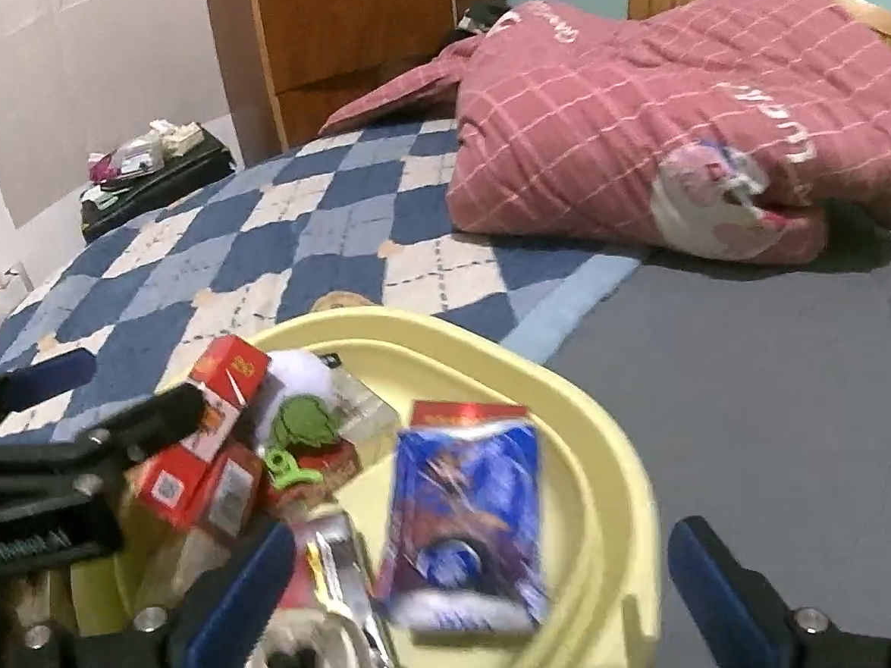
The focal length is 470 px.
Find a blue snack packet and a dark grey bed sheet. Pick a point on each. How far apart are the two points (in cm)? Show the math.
Blue snack packet: pixel (462, 543), depth ~ 17.0 cm
Dark grey bed sheet: pixel (804, 409), depth ~ 25.4 cm
Offset across the image ~ 22.3 cm
Depth offset = 25.4 - 17.0 = 8.4 cm
Total distance = sqrt(offset across the image**2 + depth offset**2) = sqrt(22.3**2 + 8.4**2) = 23.8 cm
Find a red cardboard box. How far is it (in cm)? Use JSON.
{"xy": [230, 372], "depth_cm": 18.5}
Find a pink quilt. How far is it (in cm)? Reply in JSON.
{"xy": [703, 129], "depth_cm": 27.9}
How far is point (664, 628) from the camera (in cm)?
17.7
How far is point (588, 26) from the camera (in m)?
0.549
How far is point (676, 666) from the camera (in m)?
0.164
